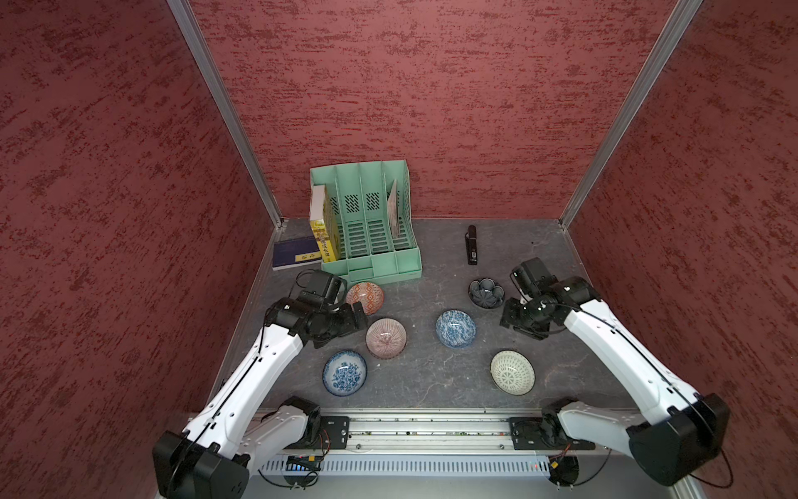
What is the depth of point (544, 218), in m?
1.253
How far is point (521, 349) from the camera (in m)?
0.900
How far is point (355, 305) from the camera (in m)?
0.721
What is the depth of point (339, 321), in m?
0.674
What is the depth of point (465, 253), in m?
1.126
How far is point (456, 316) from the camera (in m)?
0.923
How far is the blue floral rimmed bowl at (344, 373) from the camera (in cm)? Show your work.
Actual span ≈ 12.2 cm
Edge pixels: (322, 373), (367, 373)
Span in the image = 367 - 322 = 45 px
Focal length ≈ 300 px
Depth = focal length * actual span / span in the image = 300 * 12.2 / 45 = 81.3 cm
